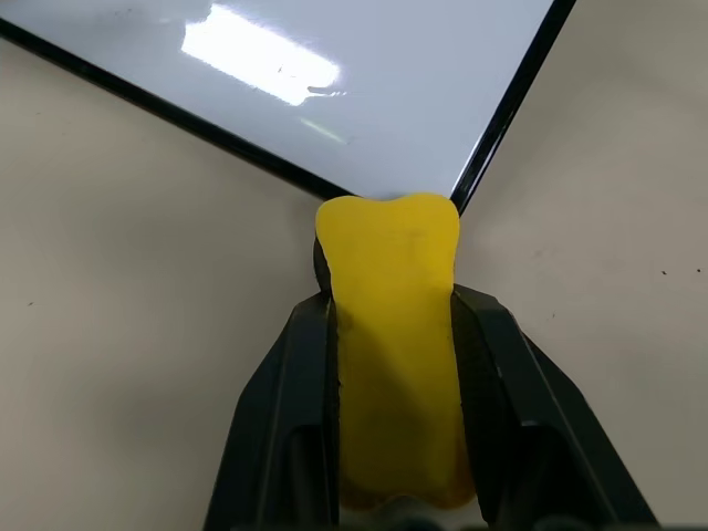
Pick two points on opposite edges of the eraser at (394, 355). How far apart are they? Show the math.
Physical size ≈ 6.0 cm
Opposite edges: (386, 200), (403, 495)
Apparent size = √((403 - 386)² + (495 - 200)²) = 295 px
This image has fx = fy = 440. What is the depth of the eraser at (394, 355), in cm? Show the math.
Distance = focal length × physical size / apparent size = 440 × 6.0 / 295 = 8.9 cm
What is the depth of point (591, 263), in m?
0.117
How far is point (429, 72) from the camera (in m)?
0.102
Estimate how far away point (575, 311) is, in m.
0.115
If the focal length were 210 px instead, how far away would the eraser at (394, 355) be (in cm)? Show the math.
Distance = focal length × physical size / apparent size = 210 × 6.0 / 295 = 4.3 cm
